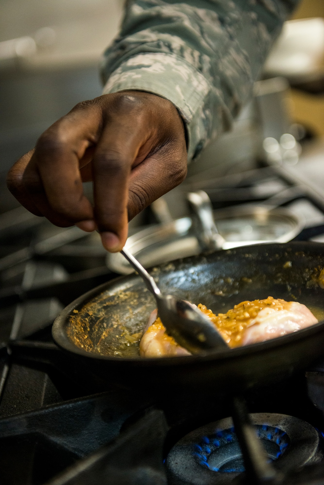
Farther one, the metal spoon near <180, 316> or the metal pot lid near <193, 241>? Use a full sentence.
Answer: Out of the metal spoon near <180, 316> and the metal pot lid near <193, 241>, the one further from the camera is the metal pot lid.
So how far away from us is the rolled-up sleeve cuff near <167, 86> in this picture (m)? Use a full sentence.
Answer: Relative to the camera, the rolled-up sleeve cuff near <167, 86> sits at a depth of 0.57m.
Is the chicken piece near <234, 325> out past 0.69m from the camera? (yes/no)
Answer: No.
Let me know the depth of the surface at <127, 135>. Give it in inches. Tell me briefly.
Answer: The camera is separated from the surface at <127, 135> by 18in.
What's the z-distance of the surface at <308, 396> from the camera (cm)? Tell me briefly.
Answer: The surface at <308, 396> appears at a camera distance of 47cm.
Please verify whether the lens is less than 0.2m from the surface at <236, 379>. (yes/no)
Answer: No.
